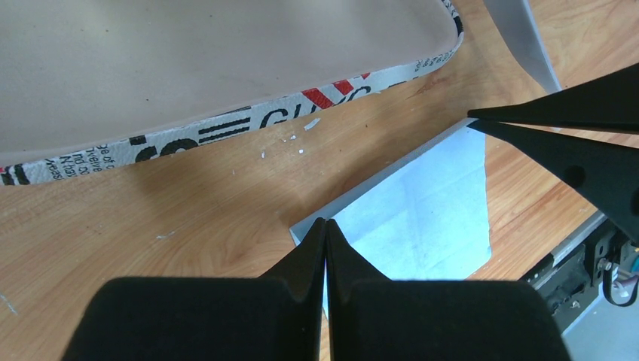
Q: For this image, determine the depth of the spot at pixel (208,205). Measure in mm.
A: 139 millimetres
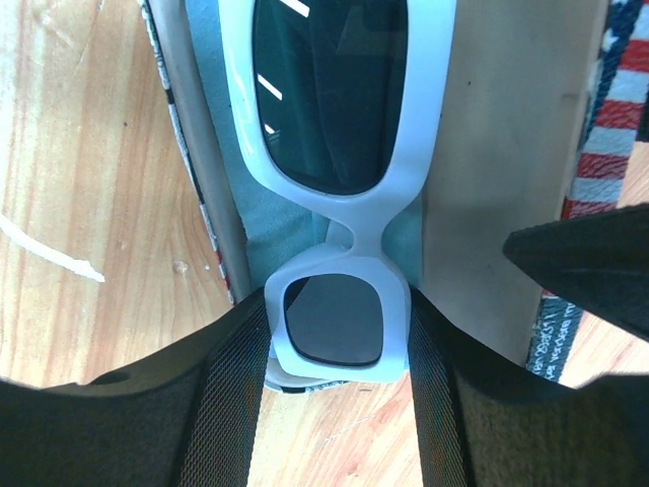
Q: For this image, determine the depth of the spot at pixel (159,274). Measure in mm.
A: 142 millimetres
